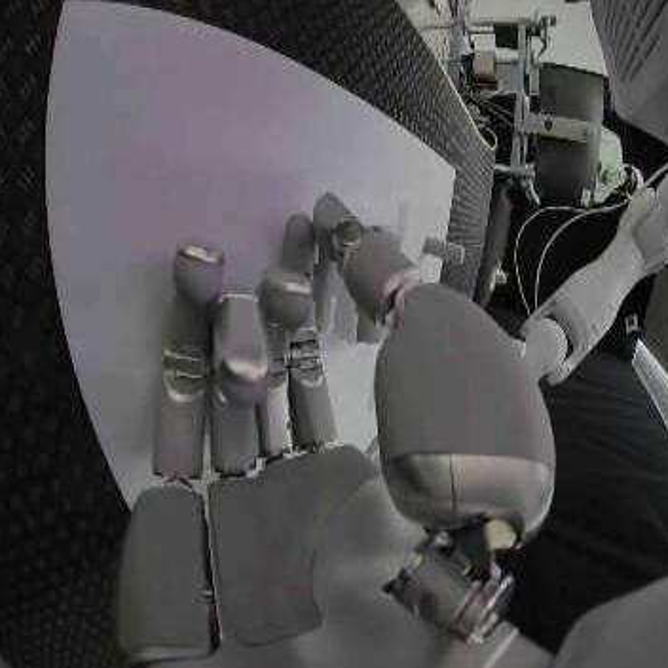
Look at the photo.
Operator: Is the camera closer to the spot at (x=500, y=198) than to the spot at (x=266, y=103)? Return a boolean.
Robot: False
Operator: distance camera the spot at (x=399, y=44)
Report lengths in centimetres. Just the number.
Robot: 14.9
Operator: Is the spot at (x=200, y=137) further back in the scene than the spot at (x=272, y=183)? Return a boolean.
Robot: False
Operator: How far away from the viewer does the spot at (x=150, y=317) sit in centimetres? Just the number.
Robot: 8.7
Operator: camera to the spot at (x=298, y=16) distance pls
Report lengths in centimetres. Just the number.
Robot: 8.8
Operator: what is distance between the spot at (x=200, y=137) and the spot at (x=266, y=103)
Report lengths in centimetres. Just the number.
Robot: 3.5
